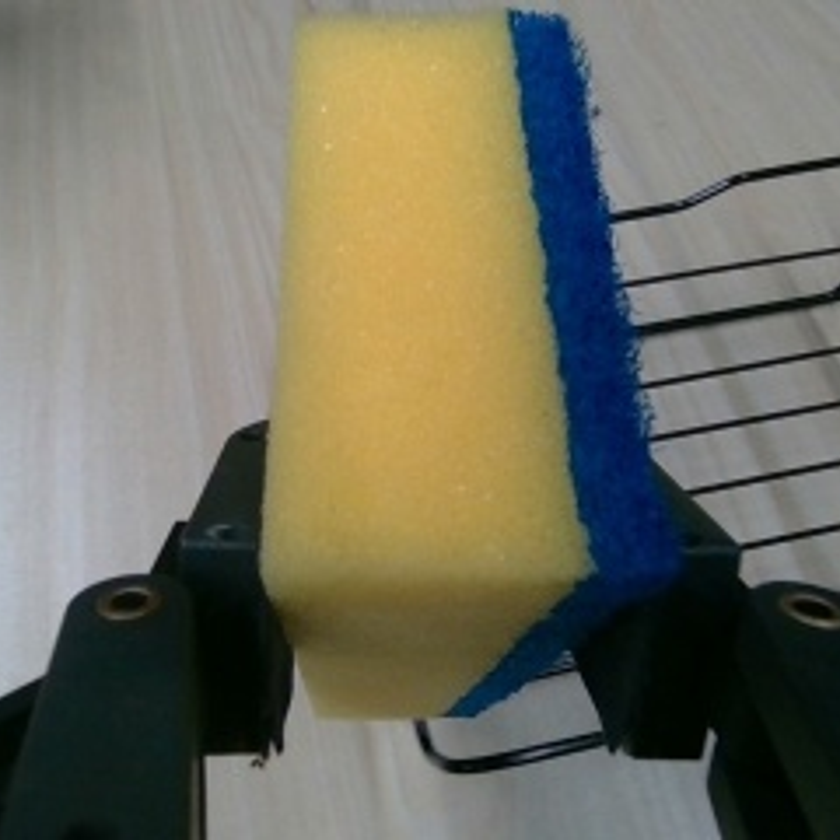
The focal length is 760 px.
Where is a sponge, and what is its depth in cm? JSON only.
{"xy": [467, 519], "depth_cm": 6.1}
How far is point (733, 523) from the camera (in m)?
0.246
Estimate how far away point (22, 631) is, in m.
0.228
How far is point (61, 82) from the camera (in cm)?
33.3
